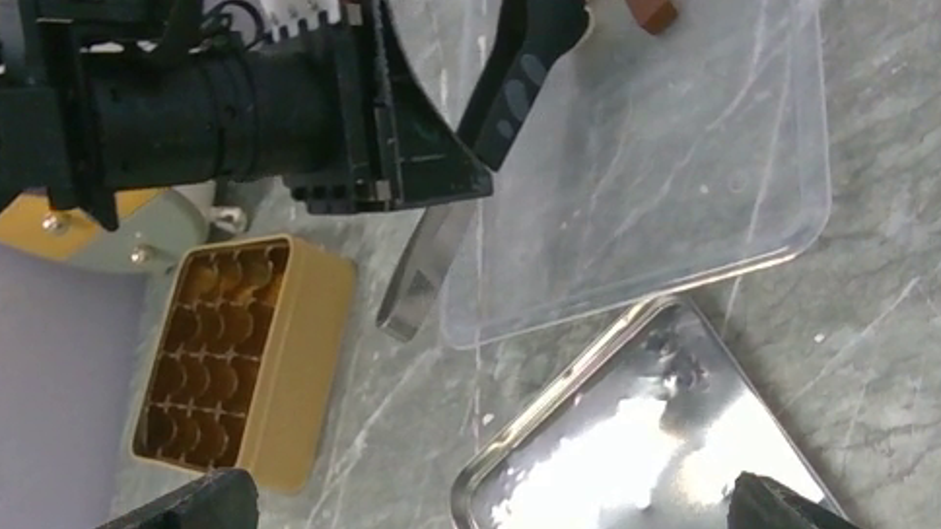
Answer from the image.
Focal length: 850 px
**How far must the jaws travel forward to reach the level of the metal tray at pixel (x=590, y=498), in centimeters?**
15.5 cm

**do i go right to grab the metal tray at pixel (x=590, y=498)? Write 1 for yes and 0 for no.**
1

